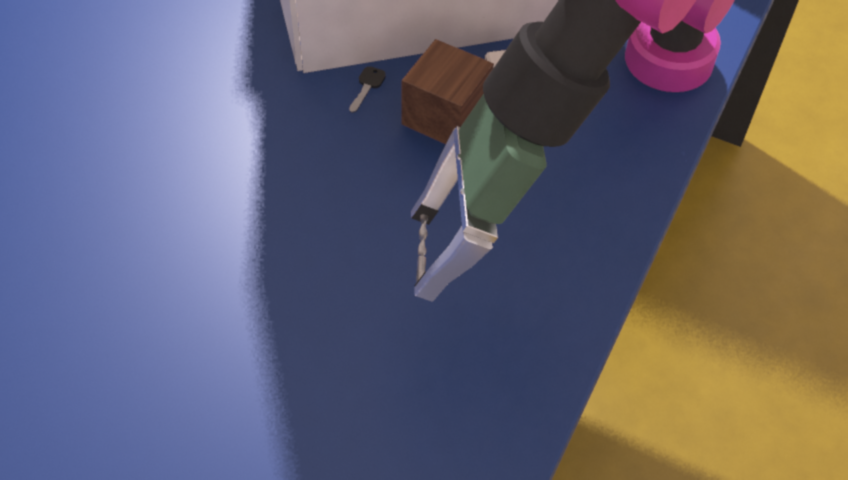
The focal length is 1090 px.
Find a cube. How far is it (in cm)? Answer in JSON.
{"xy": [442, 90], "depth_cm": 86.4}
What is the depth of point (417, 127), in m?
0.91
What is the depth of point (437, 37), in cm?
95.2
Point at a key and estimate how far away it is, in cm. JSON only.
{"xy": [368, 84], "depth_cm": 93.7}
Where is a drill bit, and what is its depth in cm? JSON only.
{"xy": [422, 248], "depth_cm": 73.8}
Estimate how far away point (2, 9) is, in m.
0.99
